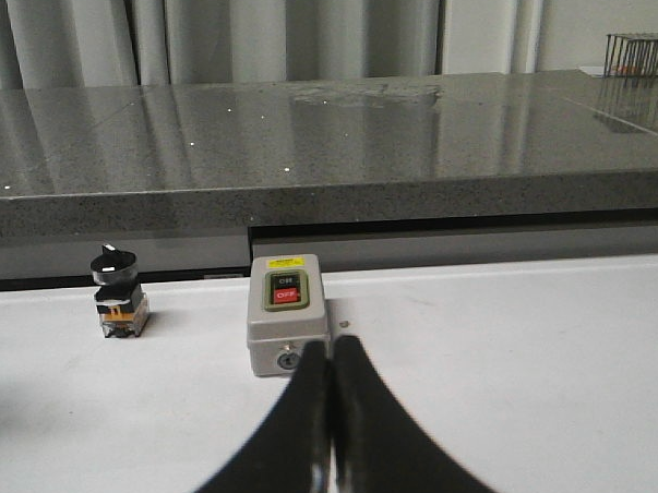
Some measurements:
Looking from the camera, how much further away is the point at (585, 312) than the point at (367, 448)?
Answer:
39.7 cm
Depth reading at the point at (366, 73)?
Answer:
111.4 cm
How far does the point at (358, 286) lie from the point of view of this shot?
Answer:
52.0 cm
